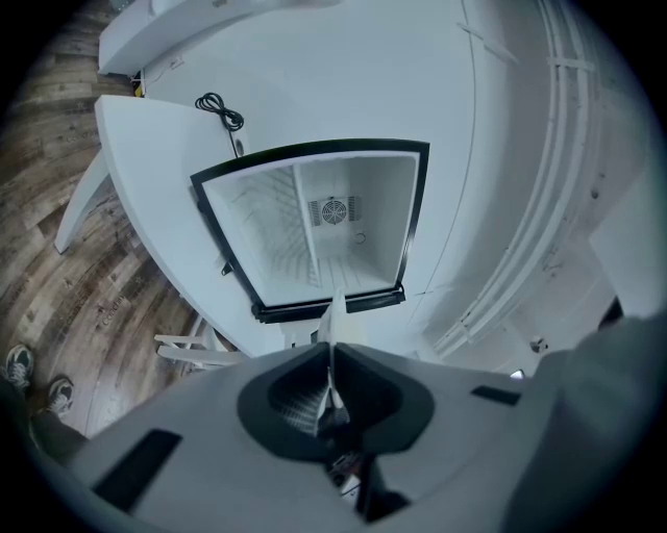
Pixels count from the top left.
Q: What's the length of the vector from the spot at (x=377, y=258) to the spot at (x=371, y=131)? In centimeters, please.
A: approx 64.5 centimeters
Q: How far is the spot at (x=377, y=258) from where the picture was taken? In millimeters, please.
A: 537 millimeters, roughly.
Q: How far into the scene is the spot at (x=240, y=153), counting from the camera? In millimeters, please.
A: Somewhere near 442 millimeters.
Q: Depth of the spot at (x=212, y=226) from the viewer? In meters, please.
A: Approximately 0.278 meters.
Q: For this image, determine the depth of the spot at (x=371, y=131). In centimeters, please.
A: The depth is 62.5 centimeters.
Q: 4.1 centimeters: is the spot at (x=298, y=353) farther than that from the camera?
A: Yes
